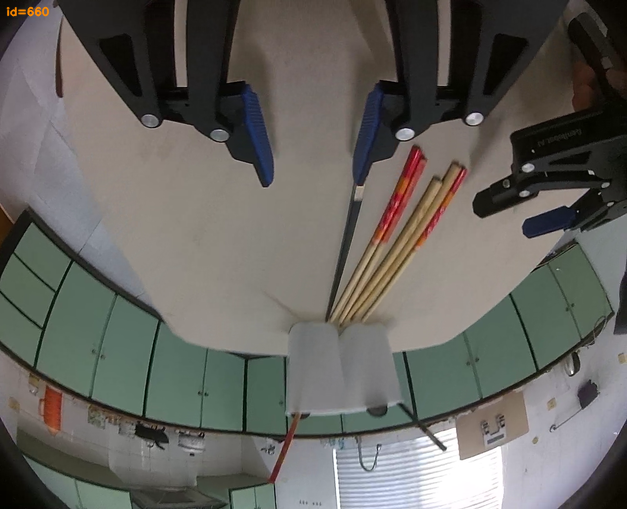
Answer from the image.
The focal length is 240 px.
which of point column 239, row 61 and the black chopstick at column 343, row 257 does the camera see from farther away black chopstick at column 343, row 257
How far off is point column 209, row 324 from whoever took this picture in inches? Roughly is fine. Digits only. 12
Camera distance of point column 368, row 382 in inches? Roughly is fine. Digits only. 10
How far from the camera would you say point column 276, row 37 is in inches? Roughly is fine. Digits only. 3
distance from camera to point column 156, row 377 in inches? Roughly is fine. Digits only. 42
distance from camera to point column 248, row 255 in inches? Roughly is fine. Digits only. 8
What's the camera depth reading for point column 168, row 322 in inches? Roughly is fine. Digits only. 12
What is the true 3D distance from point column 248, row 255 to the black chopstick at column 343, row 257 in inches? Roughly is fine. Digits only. 3
